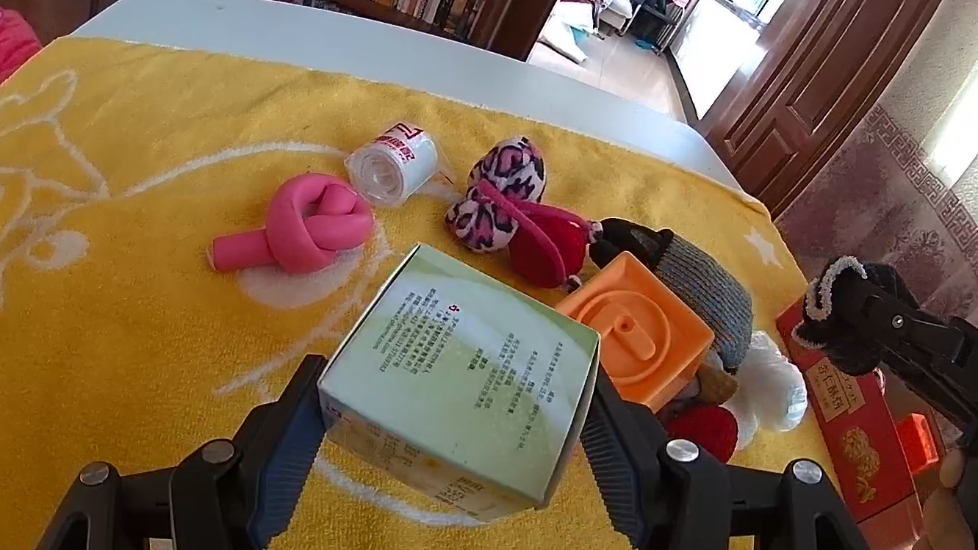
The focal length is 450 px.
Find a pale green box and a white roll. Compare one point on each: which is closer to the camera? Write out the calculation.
Pale green box: at (459, 381), depth ≈ 8.8 cm
White roll: at (391, 164), depth ≈ 22.6 cm
Compare the depths: 8.8 < 22.6
Closer: pale green box
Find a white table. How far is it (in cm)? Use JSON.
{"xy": [297, 21], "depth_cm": 39.8}
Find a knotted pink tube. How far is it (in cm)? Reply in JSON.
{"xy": [305, 234], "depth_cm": 18.3}
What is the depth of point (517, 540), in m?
0.146
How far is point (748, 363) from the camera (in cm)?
23.4
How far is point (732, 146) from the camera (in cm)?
124.8
